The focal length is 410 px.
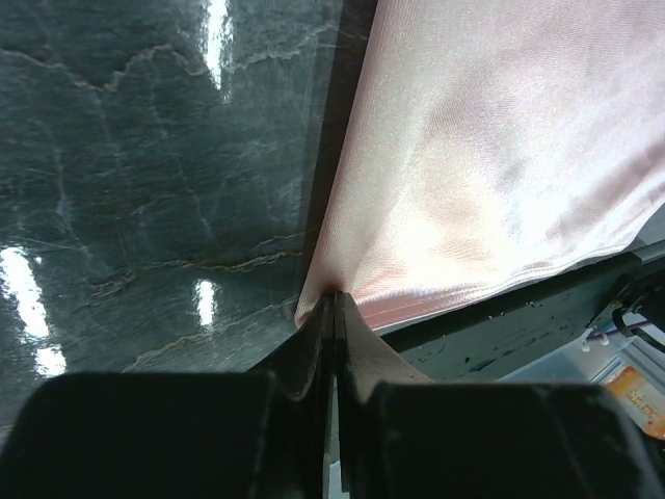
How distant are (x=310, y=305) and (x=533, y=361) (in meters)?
0.33

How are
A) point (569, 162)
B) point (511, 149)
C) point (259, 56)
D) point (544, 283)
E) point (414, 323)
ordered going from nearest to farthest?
1. point (259, 56)
2. point (511, 149)
3. point (569, 162)
4. point (414, 323)
5. point (544, 283)

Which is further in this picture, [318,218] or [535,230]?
[535,230]

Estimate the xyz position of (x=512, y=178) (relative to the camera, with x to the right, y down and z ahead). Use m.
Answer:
(0.067, -0.028, 0.157)

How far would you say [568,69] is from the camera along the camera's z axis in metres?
0.13

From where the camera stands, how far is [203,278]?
0.11 m

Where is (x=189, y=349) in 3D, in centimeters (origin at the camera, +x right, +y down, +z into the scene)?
(-4.8, 3.2, 13.2)

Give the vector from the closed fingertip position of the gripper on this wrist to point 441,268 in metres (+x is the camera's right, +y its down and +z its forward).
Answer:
(0.045, -0.011, 0.023)

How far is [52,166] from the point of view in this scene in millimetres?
76

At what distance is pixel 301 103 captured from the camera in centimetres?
9.4

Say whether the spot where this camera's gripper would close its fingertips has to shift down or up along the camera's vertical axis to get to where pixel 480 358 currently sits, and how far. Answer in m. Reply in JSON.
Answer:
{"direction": "down", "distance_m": 0.060}

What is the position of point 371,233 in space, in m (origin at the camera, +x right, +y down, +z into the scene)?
(0.011, -0.006, 0.133)

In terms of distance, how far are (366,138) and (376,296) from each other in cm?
7.1

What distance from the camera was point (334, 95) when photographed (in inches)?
3.80

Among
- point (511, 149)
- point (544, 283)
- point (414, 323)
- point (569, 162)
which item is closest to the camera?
point (511, 149)

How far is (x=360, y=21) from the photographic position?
88 millimetres

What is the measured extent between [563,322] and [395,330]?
0.23 metres

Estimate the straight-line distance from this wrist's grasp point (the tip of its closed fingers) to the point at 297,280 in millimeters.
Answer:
20

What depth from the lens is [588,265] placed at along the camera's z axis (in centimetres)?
31.4

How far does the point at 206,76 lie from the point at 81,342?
78 millimetres

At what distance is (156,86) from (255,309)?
0.08 metres

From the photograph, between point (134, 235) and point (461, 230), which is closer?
point (134, 235)

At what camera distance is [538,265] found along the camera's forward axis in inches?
8.62

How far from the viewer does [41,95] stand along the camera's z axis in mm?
68

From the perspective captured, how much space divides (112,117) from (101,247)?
3.2 centimetres

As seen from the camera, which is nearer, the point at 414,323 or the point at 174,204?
the point at 174,204

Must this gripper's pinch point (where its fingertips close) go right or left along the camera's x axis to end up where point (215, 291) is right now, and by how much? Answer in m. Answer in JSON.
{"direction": "left", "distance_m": 0.035}
